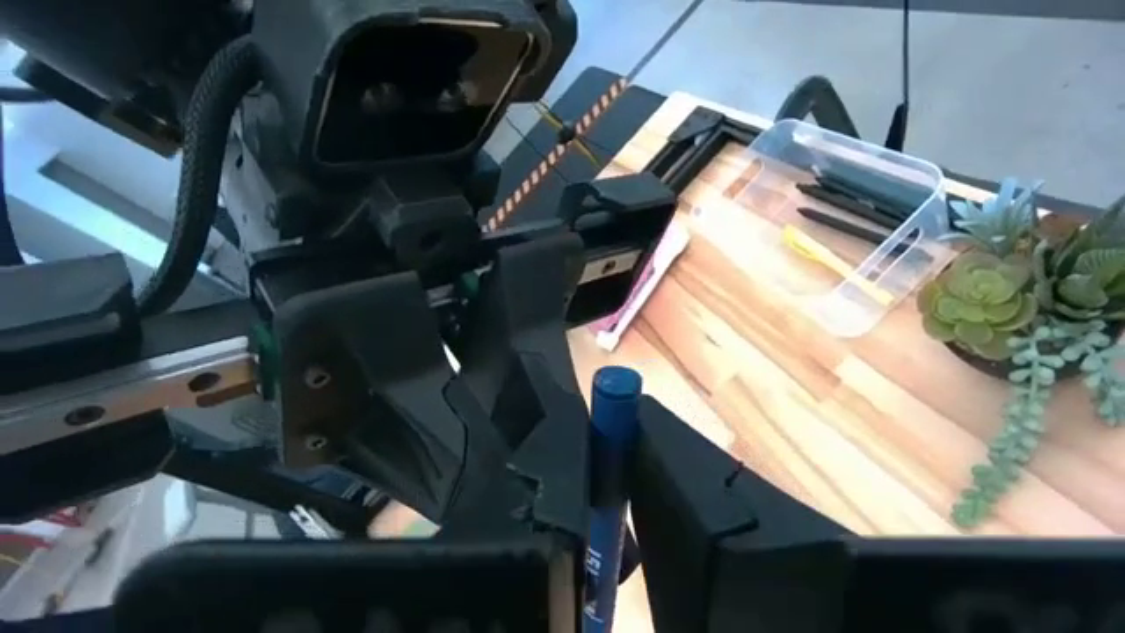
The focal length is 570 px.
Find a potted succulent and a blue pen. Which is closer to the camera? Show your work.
Potted succulent: pixel (1022, 306), depth ≈ 34.5 cm
Blue pen: pixel (616, 378), depth ≈ 9.2 cm
Compare the depths: 9.2 < 34.5
Closer to the camera: blue pen
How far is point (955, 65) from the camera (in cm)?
157.7
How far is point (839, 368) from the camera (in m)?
0.479
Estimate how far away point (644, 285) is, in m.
0.667
